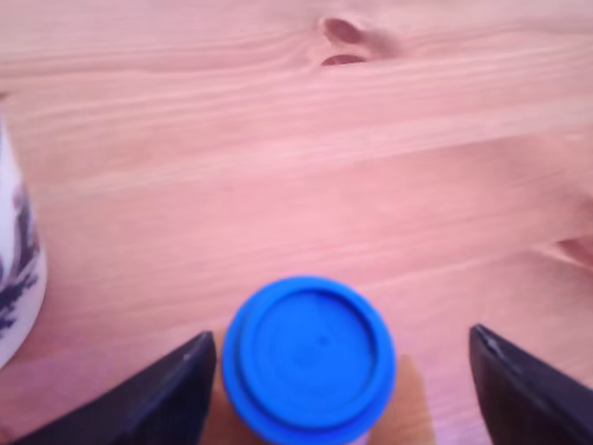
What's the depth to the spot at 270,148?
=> 18.4 cm
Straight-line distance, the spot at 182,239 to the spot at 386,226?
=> 6.5 cm
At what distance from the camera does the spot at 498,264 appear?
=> 17.3 cm
